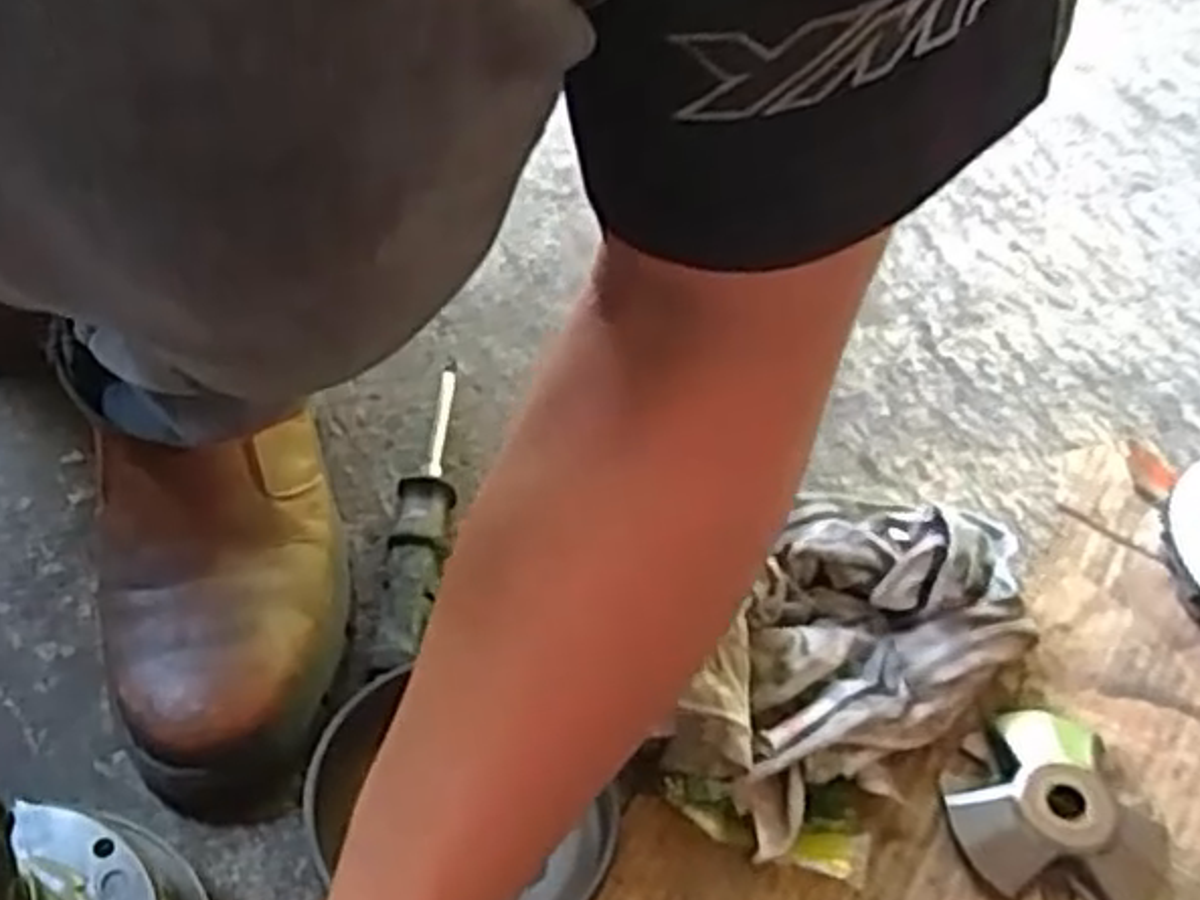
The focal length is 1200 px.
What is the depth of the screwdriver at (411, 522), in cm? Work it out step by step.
Edge pixels: (457, 368), (378, 676)
Real size parallel to the image plane ≈ 15.6 cm
Size in pixels = √((457 − 378)² + (676 − 368)²) = 318 px
Distance from the camera = focal length × real size ÷ size in pixels = 1200 × 15.6 ÷ 318 = 58.9 cm
